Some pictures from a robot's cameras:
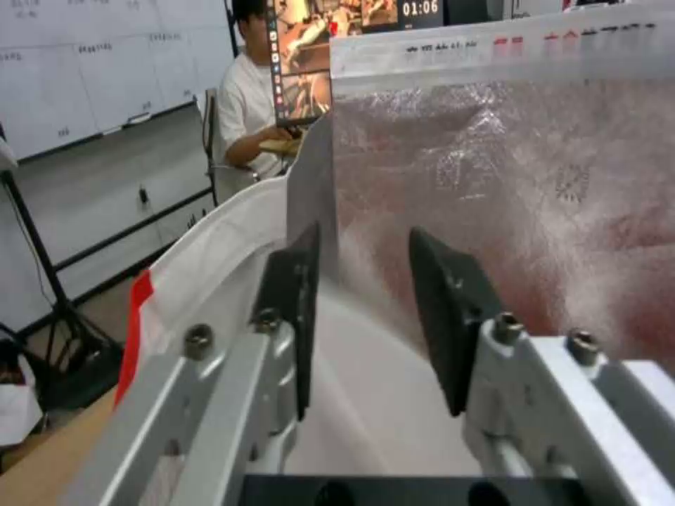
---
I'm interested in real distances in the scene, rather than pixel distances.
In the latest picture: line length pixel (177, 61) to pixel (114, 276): 124 cm
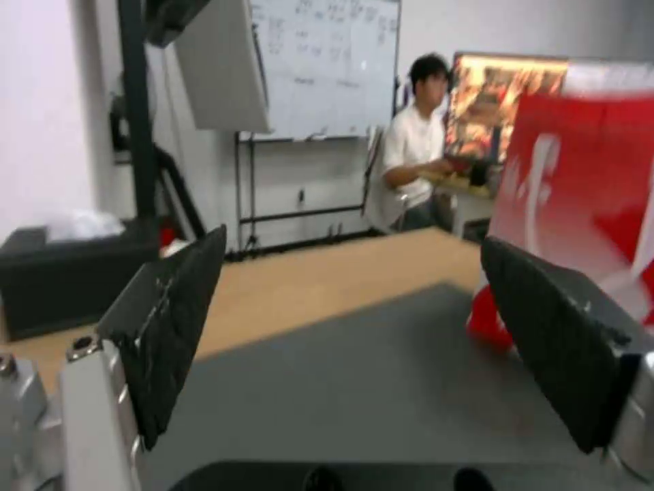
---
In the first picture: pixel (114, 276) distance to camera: 243 cm
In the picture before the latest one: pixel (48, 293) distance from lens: 219 cm
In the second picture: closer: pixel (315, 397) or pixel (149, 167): Pixel (315, 397)
